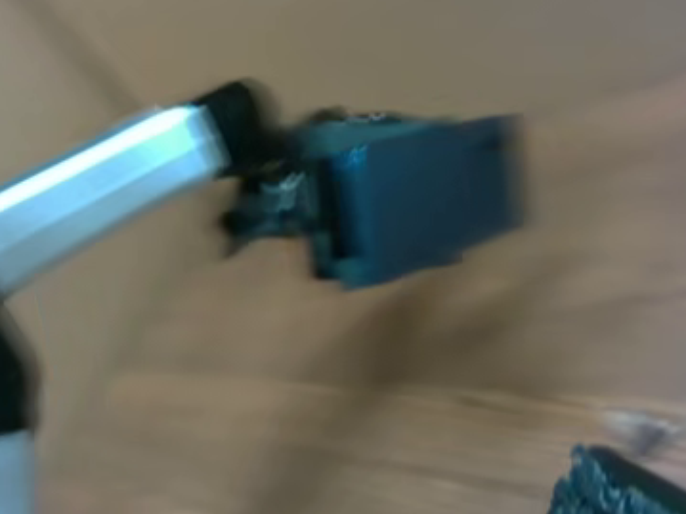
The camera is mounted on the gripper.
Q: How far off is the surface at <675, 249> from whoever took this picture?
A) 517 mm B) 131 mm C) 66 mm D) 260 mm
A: A
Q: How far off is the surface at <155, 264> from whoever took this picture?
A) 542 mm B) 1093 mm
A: B
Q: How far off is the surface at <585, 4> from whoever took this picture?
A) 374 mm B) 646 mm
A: B
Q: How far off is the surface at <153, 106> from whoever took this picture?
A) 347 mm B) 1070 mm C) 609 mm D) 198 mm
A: B
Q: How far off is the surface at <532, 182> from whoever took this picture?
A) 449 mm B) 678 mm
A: B
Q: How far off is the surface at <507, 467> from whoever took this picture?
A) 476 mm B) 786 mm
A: A
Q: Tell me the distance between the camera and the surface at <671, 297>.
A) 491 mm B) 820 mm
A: A
